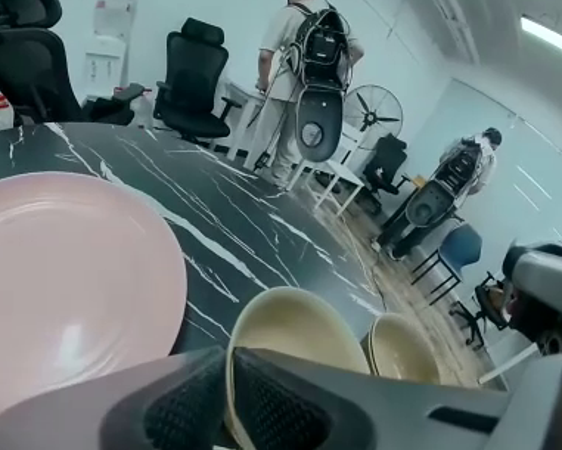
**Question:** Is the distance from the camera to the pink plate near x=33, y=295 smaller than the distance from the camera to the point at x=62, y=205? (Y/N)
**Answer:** Y.

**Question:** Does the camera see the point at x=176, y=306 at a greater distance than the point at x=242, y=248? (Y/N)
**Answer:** N.

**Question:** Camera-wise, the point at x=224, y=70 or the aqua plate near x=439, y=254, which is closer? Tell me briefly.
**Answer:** I don't see any aqua plate in this image.

